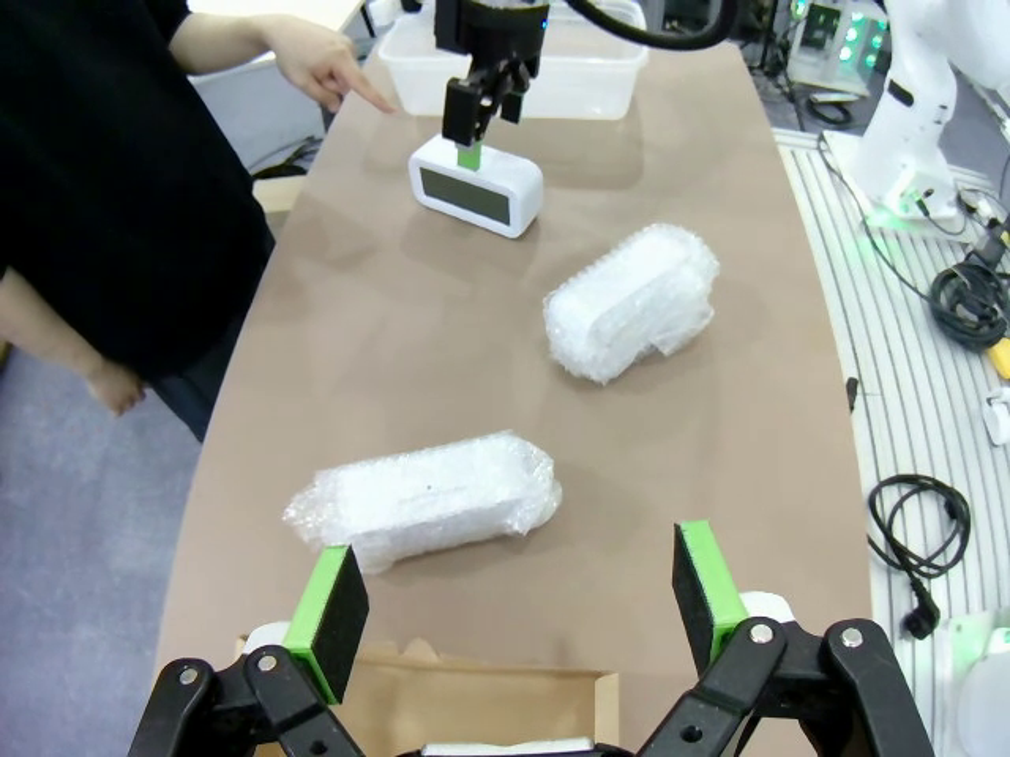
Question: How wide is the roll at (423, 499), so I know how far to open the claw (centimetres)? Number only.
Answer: 7.2

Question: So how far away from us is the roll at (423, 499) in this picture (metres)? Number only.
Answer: 0.373

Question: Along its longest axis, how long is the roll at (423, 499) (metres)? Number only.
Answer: 0.175

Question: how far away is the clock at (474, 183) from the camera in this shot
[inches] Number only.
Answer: 21.2

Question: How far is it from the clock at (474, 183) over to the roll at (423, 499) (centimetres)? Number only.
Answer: 32.1

